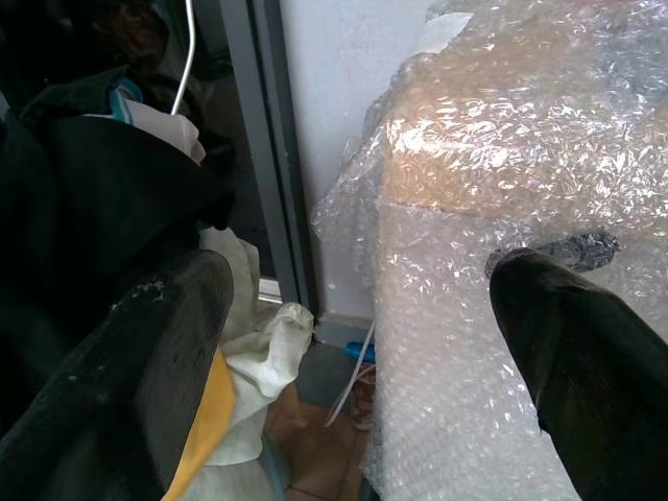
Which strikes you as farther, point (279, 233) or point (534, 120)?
point (279, 233)

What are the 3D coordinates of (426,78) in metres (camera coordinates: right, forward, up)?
(0.040, 0.203, 0.082)

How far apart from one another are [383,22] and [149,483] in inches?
28.81

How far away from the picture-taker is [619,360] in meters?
0.061

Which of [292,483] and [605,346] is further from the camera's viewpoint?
[292,483]

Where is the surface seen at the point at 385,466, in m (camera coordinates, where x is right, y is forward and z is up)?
(0.035, 0.337, -0.171)

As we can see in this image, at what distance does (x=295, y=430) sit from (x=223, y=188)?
0.743 metres

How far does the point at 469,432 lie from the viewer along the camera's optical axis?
10.05 inches

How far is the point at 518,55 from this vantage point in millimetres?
186

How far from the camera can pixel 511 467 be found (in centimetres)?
25.2

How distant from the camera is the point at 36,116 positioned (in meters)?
0.271

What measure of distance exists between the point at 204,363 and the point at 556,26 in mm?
199

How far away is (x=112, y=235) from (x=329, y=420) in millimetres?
779

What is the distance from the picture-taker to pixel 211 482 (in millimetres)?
323

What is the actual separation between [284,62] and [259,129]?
0.127 metres

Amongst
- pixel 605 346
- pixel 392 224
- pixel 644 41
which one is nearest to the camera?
pixel 605 346

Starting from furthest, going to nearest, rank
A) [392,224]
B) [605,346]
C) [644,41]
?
[392,224]
[644,41]
[605,346]

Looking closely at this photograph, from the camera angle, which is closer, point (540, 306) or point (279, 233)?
point (540, 306)

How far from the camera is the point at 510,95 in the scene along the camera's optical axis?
0.180 meters

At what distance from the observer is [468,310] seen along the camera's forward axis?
0.223 m

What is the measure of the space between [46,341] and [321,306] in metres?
0.810

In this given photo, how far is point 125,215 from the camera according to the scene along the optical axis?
26.2 centimetres

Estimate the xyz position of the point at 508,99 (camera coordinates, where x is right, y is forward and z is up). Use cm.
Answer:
(7.1, 18.0, 6.4)
